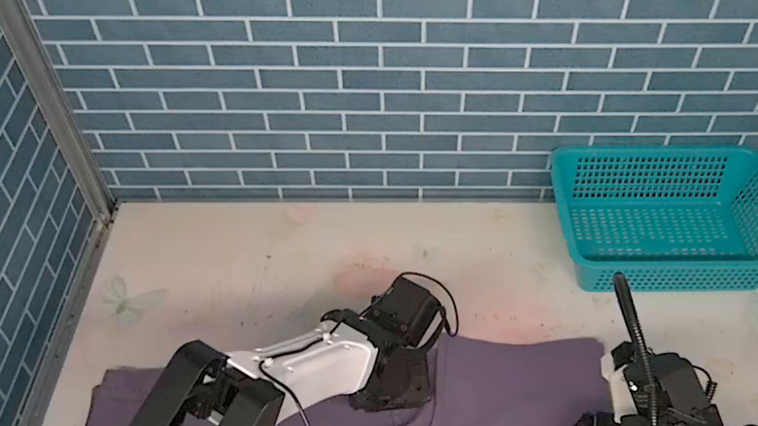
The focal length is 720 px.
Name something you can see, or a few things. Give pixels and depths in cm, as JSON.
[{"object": "teal plastic basket", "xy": [698, 217], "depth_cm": 122.5}]
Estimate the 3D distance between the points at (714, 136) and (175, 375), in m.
0.962
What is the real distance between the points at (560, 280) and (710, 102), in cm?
36.2
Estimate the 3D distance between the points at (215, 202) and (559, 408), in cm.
70.3
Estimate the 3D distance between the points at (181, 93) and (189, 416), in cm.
67.5
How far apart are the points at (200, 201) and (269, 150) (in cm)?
17.3
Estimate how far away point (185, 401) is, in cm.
53.7
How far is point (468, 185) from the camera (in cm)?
125.3
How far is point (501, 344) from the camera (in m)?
1.064
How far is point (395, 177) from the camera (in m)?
1.237
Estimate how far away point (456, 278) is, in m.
1.130
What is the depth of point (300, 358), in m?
0.617
